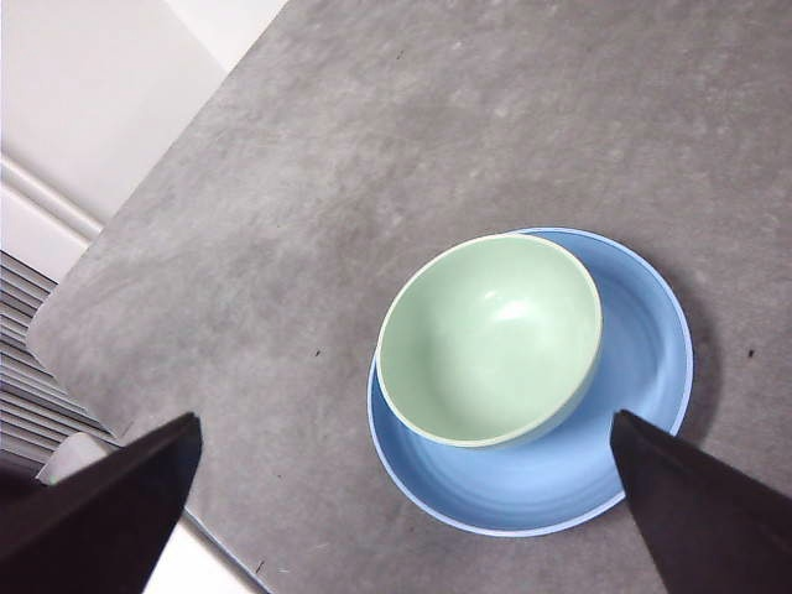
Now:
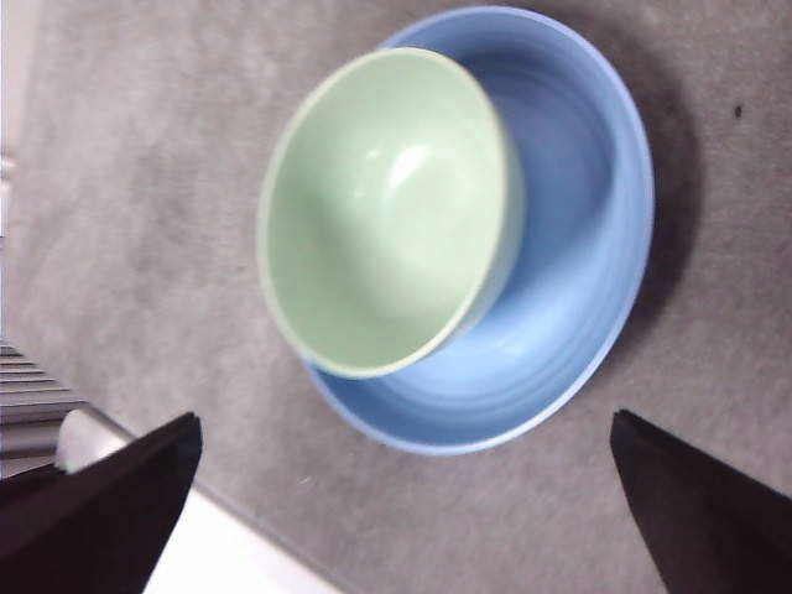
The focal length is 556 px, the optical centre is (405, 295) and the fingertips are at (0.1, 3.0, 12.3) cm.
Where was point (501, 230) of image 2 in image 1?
[584, 376]
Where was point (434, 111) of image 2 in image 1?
[545, 284]
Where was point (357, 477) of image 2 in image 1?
[376, 552]
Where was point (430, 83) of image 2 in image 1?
[550, 265]
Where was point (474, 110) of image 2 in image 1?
[578, 292]
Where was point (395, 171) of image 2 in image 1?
[499, 313]
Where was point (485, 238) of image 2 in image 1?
[568, 378]
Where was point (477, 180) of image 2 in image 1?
[560, 340]
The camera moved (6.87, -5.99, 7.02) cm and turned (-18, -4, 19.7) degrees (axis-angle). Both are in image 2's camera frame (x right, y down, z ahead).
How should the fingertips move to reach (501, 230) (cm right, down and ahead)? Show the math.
In image 1: (584, 376)
Lens distortion: small
With the camera's turn undone = (584, 376) rotated by (18, 4, -19.7) degrees = (619, 127)
Disparity in x = 619 - 501 = 118 px
Pixels from centre = 619 - 405 = 214 px
Depth = (focal length · move right - pixels from centre · move ahead) / disparity = (556 · 6.87 - 214 · 7.02) / 118 = (3819.72 - 1502.28) / 118 = 2317.44 / 118 = 19.6 cm
Right of the camera = (x - centre x) · depth / focal length = (501 - 405) · 19.6 / 556 = 3.4 cm
Down from the camera = (y - centre y) · depth / focal length = (230 - 295) · 19.6 / 556 = -2.3 cm
From the fingertips = (right, down, depth) - fingertips = (3.4, -2.3, 19.6) - (0.1, 3.0, 12.3) = (3.3, -5.3, 7.3) cm
Would the fingertips close on that exact spot? no
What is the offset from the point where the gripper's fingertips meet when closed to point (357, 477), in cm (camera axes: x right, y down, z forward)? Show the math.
In image 1: (376, 552)
Lens distortion: small
With the camera's turn undone = (376, 552) rotated by (18, 4, -19.7) degrees = (468, 354)
Disparity in y = 354 - 477 = -123 px
Pixels from centre = 354 - 295 = 59 px
Depth = (focal length · move down - pixels from centre · move ahead) / disparity = (556 · (-5.99) - 59 · 7.02) / (-123) = (-3330.44 - 414.18) / (-123) = -3744.62 / (-123) = 30.4 cm
Right of the camera = (x - centre x) · depth / focal length = (357 - 405) · 30.4 / 556 = -2.6 cm
Down from the camera = (y - centre y) · depth / focal length = (477 - 295) · 30.4 / 556 = 10.0 cm
From the fingertips = (right, down, depth) - fingertips = (-2.6, 10.0, 30.4) - (0.1, 3.0, 12.3) = (-2.7, 7.0, 18.1) cm
Would the fingertips close on that exact spot? no
